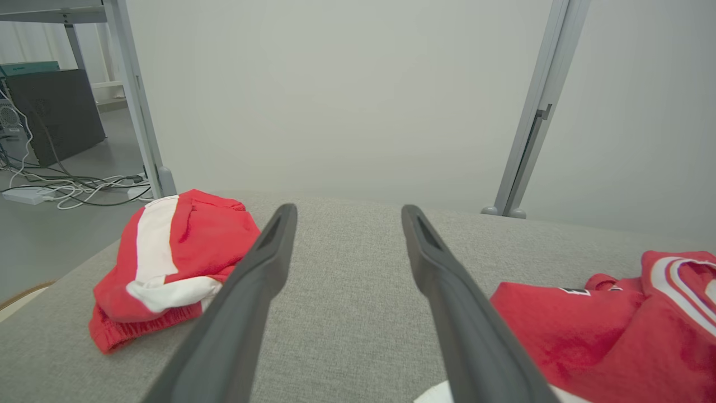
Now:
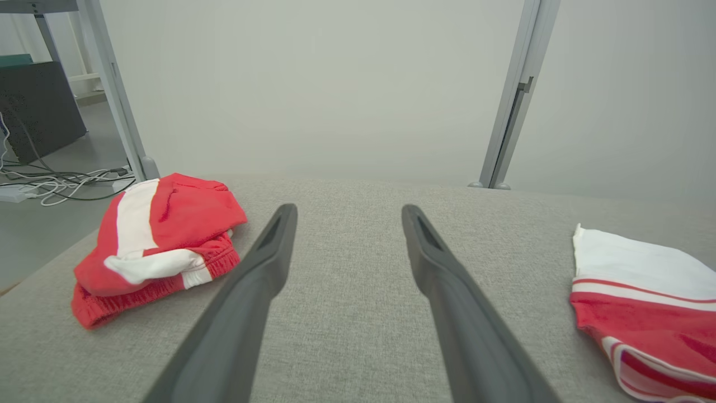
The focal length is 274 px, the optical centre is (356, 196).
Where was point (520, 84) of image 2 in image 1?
[538, 110]
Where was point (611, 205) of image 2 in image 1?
[633, 240]
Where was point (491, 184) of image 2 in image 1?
[506, 210]
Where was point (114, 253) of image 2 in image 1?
[134, 274]
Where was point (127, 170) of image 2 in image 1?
[143, 177]
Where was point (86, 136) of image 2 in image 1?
[105, 142]
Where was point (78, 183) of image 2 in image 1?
[94, 189]
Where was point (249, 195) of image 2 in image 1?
[266, 215]
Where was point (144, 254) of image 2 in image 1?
[166, 280]
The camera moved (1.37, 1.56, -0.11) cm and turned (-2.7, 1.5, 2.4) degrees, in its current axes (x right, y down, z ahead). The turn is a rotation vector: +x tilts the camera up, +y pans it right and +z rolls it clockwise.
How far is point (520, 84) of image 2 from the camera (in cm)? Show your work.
Same point in image 1: (538, 110)
Lens distortion: small
Without the rotation = (538, 110) rotated by (2.7, -1.5, -2.4) degrees = (527, 90)
Shift in x = 527 - 520 = 7 px, too small to triangulate
Estimated depth ~ 59.5 cm
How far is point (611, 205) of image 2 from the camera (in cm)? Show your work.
Same point in image 1: (633, 240)
Lens distortion: too large to triangulate
Estimated depth ~ 38.3 cm
